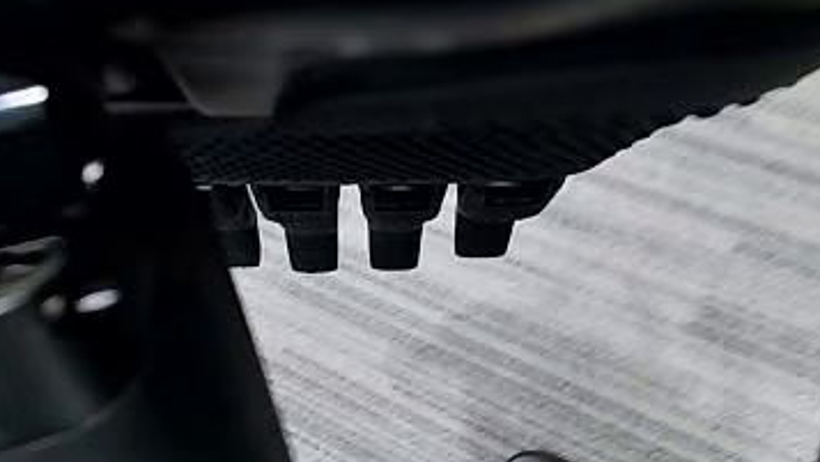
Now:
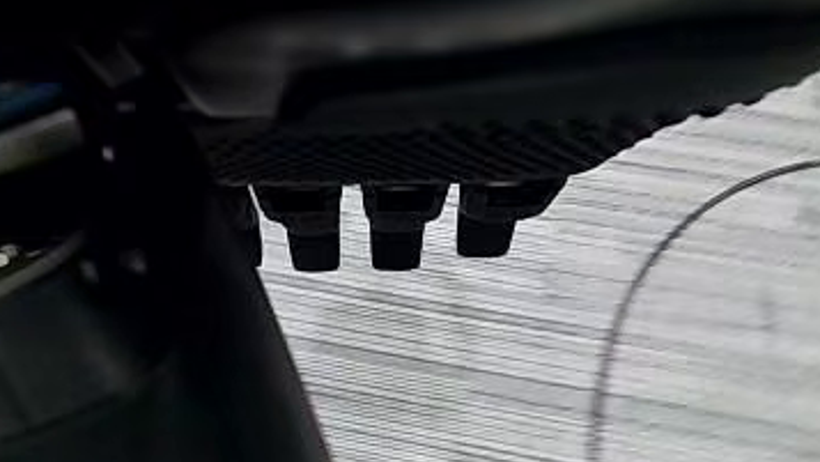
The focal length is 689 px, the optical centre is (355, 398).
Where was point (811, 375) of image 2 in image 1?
out of view
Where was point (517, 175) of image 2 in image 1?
on the gripper
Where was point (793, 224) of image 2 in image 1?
out of view
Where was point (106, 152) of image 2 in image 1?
on the gripper
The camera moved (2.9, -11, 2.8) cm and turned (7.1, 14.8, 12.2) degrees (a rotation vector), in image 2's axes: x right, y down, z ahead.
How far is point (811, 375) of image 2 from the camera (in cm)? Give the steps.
Same point in image 1: out of view, so can't triangulate
Depth ~ 60.1 cm
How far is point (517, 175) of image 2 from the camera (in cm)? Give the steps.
Same point in image 1: it moves with the camera, so can't triangulate
Depth ~ 8.1 cm
